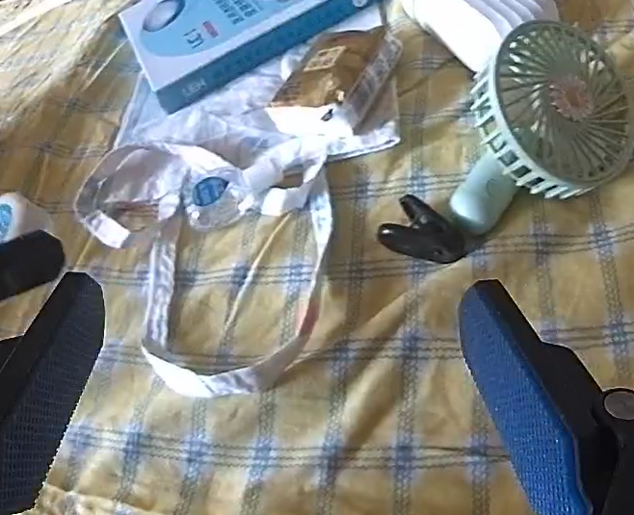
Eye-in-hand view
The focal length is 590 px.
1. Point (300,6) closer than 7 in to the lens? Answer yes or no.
no
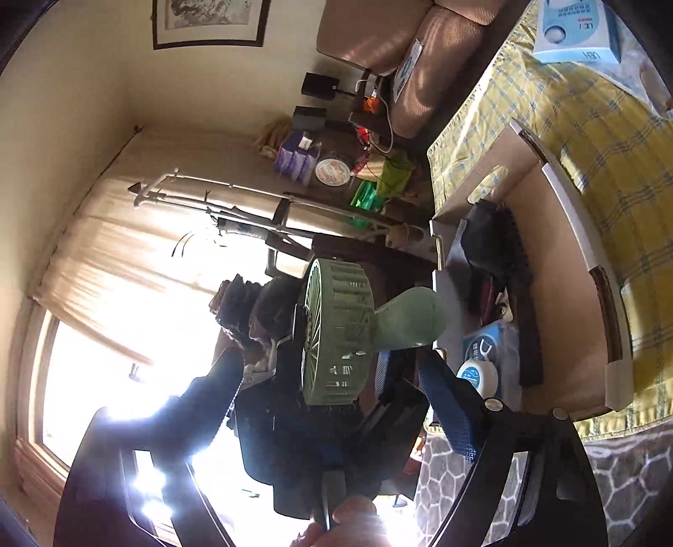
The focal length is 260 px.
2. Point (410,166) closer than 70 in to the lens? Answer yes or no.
yes
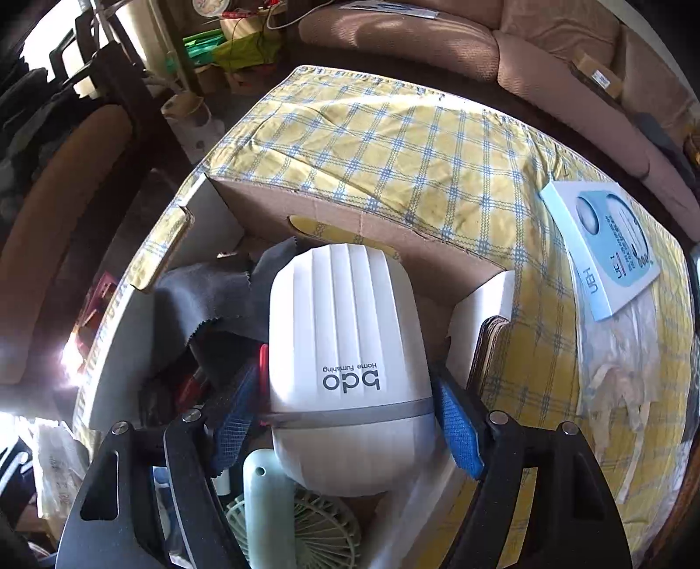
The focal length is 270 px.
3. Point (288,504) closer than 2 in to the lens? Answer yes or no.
no
